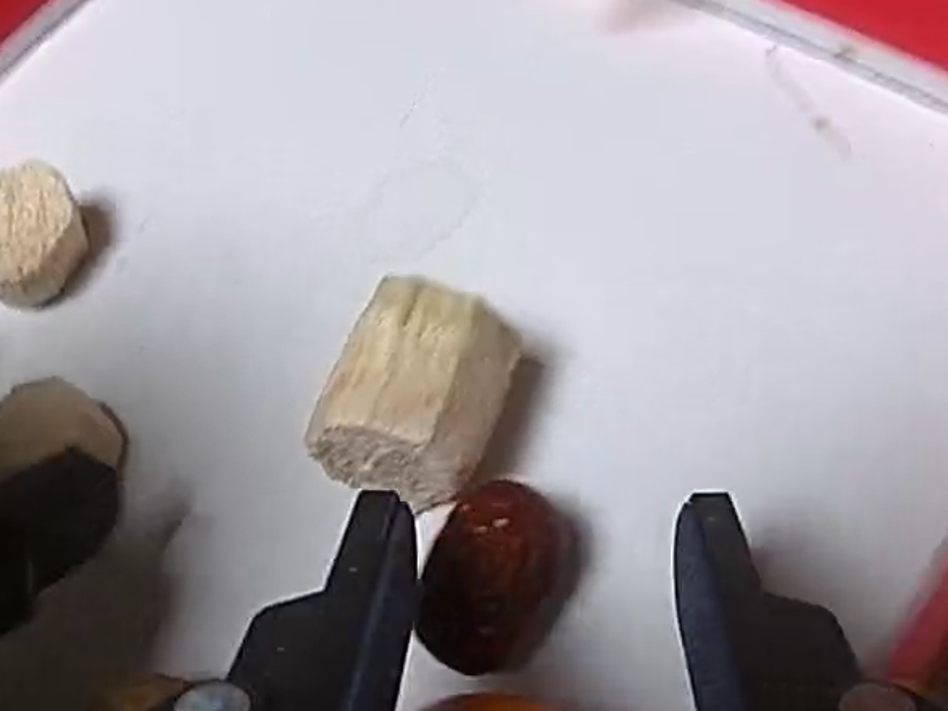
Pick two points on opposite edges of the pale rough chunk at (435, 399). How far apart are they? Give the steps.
Actual size: about 2.4 cm
Edges: (338, 361), (493, 423)
Apparent size = sqrt((493 - 338)^2 + (423 - 361)^2) = 167 px
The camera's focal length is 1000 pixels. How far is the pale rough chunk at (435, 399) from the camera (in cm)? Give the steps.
Distance from the camera = focal length * actual size / apparent size = 1000 * 2.4 / 167 = 14.4 cm
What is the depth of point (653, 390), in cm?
16.0
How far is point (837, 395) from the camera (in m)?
0.15
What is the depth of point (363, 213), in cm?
19.0
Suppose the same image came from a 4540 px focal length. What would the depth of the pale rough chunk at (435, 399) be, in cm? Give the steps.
Distance from the camera = focal length * actual size / apparent size = 4540 * 2.4 / 167 = 65.2 cm
